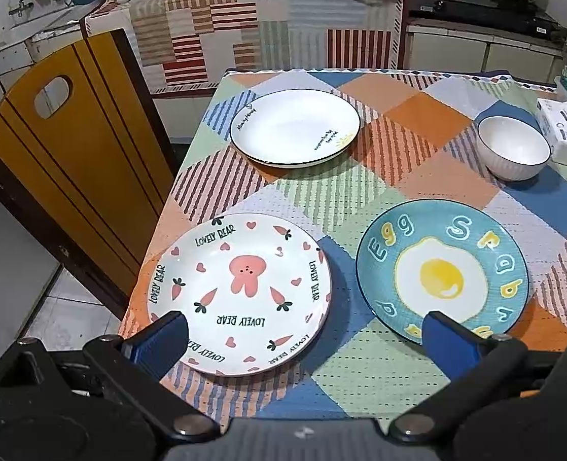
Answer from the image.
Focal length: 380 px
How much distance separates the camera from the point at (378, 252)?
16.7 in
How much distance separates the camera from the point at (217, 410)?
13.3 in
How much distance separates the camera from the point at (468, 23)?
48.7 in
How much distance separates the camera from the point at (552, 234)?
16.8 in
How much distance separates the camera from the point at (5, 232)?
44.7 in
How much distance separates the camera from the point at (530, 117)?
23.3 in
